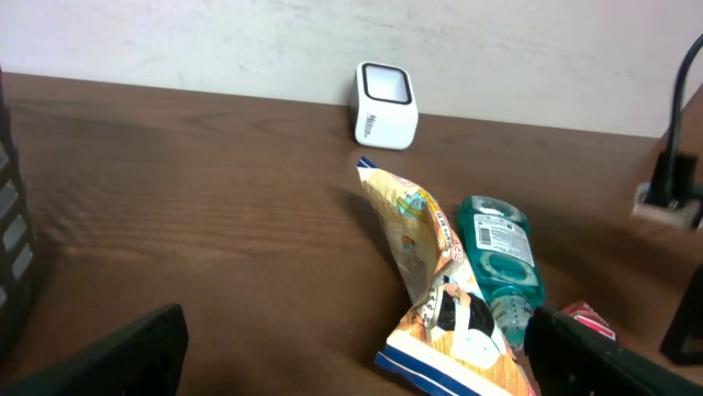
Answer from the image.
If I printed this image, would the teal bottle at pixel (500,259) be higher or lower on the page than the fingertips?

Higher

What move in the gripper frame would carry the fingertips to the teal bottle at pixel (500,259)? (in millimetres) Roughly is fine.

134 millimetres right, 121 millimetres down and 198 millimetres forward

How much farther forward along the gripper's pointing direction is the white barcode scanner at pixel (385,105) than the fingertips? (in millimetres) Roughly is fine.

433 millimetres

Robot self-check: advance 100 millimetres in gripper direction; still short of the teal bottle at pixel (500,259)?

Yes

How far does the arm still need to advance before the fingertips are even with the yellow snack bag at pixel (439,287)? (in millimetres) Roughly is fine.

109 millimetres

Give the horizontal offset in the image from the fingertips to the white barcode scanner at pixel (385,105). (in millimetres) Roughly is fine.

43 millimetres right

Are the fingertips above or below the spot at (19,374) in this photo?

Above

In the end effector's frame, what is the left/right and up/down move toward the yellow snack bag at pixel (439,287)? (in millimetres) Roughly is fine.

55 millimetres right and 78 millimetres down

